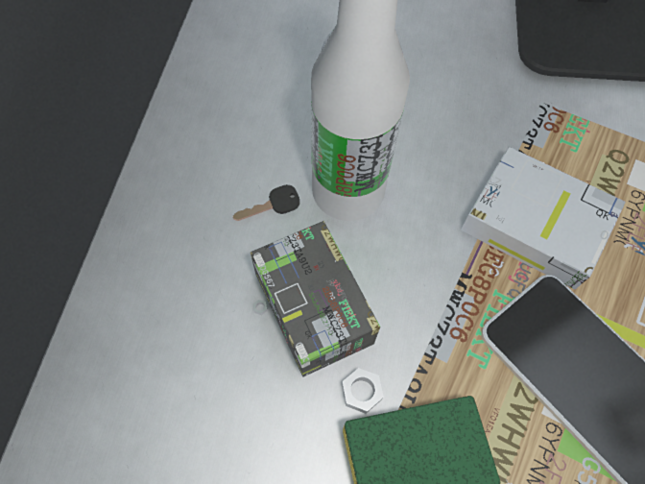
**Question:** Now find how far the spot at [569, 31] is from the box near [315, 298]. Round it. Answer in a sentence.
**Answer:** My estimate is 35 centimetres.

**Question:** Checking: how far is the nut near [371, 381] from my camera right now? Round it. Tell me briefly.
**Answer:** Depth: 41 centimetres.

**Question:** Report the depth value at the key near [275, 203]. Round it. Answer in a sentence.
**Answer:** It's 48 centimetres away.

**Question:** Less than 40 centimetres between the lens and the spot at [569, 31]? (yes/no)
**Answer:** no

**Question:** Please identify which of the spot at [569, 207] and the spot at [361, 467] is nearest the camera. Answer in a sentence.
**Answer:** The spot at [361, 467] sits closer.

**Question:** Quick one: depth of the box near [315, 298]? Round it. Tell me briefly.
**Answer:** 40 centimetres or so.

